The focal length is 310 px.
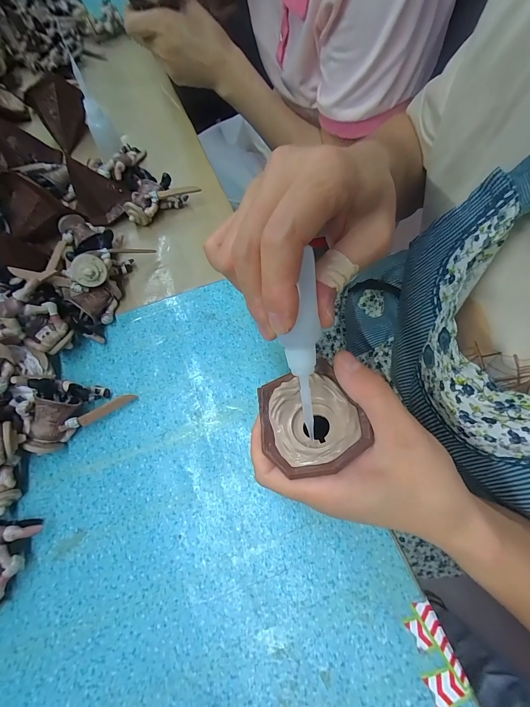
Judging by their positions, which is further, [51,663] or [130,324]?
[130,324]

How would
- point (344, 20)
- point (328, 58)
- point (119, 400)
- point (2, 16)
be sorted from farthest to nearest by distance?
point (2, 16) → point (328, 58) → point (344, 20) → point (119, 400)

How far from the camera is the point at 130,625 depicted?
20.9 centimetres

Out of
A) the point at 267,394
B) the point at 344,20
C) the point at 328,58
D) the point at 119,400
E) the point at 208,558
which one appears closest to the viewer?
the point at 267,394

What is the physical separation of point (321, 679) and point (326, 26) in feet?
1.80

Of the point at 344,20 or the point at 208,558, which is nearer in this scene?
the point at 208,558

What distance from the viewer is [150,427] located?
0.850 feet

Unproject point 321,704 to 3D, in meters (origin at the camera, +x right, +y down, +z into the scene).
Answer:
(0.035, 0.218, 0.191)

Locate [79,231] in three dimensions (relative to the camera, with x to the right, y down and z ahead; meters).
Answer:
(-0.186, -0.123, 0.310)

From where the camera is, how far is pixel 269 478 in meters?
0.18

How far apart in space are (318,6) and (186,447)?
443 millimetres

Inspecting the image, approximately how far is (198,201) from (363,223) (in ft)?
0.84

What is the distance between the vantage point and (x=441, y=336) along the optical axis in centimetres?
19.1

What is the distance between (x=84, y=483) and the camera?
0.803ft

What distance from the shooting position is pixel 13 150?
0.35m

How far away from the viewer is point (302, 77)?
387 millimetres

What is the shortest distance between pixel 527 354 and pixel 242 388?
200 mm

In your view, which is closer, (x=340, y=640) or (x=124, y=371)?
(x=340, y=640)

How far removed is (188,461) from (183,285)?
169 millimetres

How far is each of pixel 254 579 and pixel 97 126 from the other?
46.8 centimetres

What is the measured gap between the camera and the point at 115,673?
7.87 inches

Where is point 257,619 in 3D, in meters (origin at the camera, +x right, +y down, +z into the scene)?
(-0.005, 0.179, 0.208)

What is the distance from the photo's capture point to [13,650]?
0.676 feet
